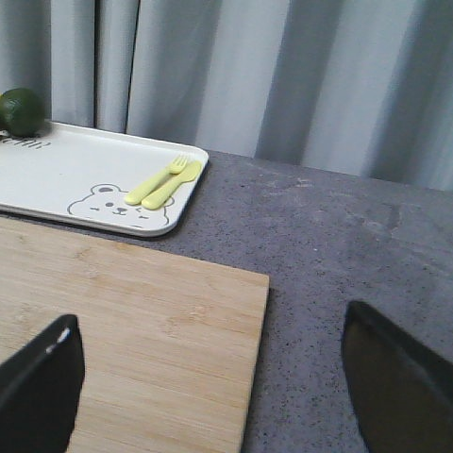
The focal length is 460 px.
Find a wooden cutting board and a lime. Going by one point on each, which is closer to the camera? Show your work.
Wooden cutting board: pixel (171, 323), depth: about 36.0 cm
Lime: pixel (20, 109), depth: about 66.5 cm
Comparison: 36.0 < 66.5
Closer: wooden cutting board
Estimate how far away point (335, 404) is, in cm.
33.1
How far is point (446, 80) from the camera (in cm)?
67.8
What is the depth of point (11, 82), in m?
0.783
